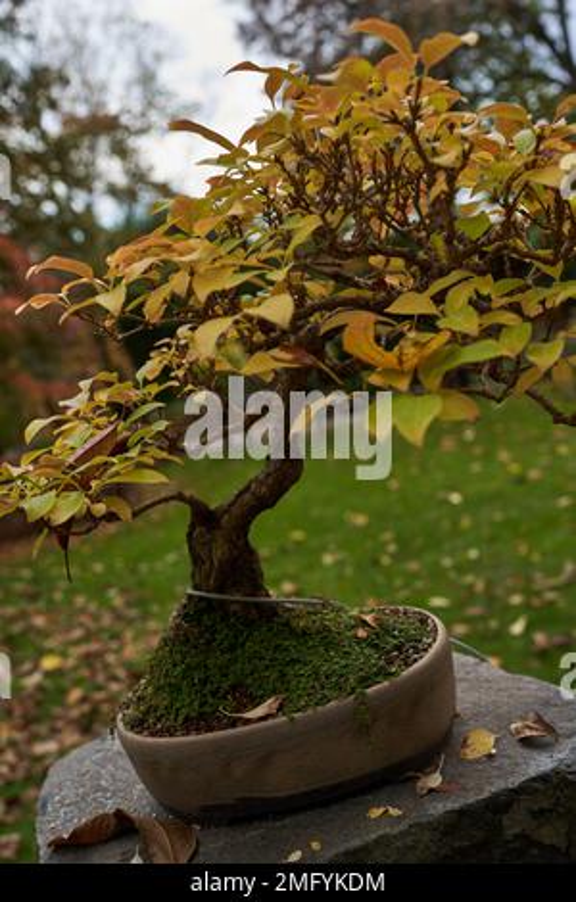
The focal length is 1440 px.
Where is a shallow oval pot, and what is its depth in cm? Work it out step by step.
Pixel: (302, 747)
Edge pixels: (148, 789), (452, 705)
Size in pixels = √((452 − 148)² + (789 − 705)²) = 315 px
Real size ≈ 30.9 cm
Distance from the camera = focal length × real size / size in pixels = 1440 × 30.9 / 315 = 141.3 cm
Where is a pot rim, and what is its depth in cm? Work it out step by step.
Pixel: (308, 712)
Edge pixels: (131, 739), (446, 640)
Size in pixels = √((446 − 131)² + (739 − 640)²) = 330 px
Real size ≈ 32.3 cm
Distance from the camera = focal length × real size / size in pixels = 1440 × 32.3 / 330 = 140.9 cm
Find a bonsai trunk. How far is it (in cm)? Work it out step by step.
Pixel: (233, 532)
Edge pixels: (202, 590), (277, 461)
Size in pixels = √((277 − 202)² + (590 − 461)²) = 149 px
Real size ≈ 15.9 cm
Distance from the camera = focal length × real size / size in pixels = 1440 × 15.9 / 149 = 153.7 cm
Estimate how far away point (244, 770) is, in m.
1.406
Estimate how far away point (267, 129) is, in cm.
125.1
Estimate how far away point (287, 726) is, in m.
1.394
